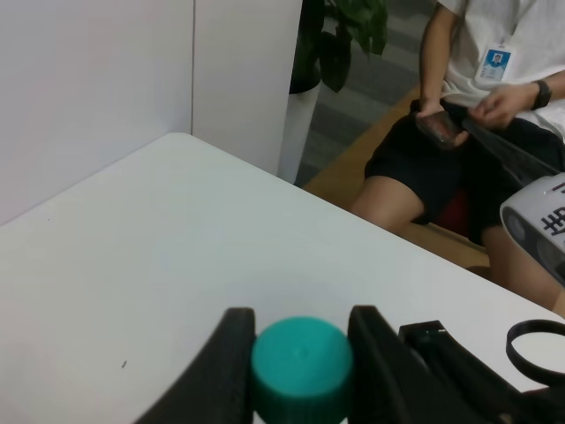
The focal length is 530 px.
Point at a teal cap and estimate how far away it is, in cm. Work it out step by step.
Position in the image: (303, 355)
Opposite edges: (252, 370), (352, 370)
Size in the image = 352 - 252 = 100 px
Physical size ≈ 1.9 cm
Depth = focal length * physical size / size in the image = 530 * 1.9 / 100 = 10.1 cm
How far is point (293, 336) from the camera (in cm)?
10.7
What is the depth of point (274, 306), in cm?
54.3
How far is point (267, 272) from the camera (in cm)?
57.9
